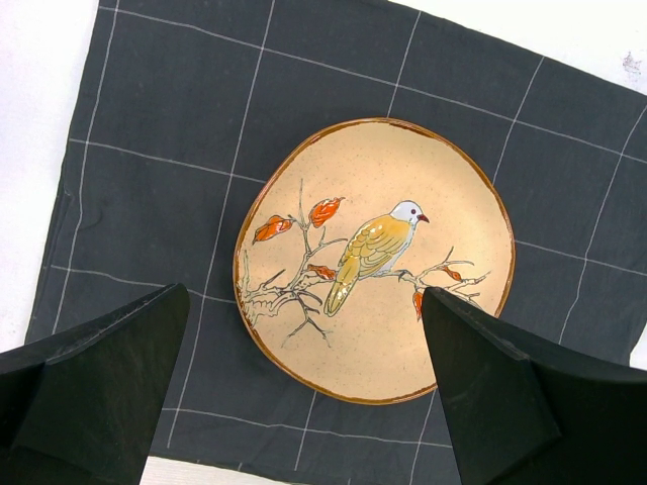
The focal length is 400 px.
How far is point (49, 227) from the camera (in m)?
0.266
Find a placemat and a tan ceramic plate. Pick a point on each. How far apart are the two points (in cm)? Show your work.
Placemat: at (200, 93), depth ≈ 26.8 cm
Tan ceramic plate: at (340, 252), depth ≈ 28.7 cm
Offset in the image plane ≈ 14.5 cm
Depth offset = 28.7 - 26.8 = 1.9 cm
Total distance = √(offset in the image plane² + depth offset²) = √(14.5² + 1.9²) = 14.6 cm
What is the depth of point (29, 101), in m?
0.259
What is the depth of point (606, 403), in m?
0.055
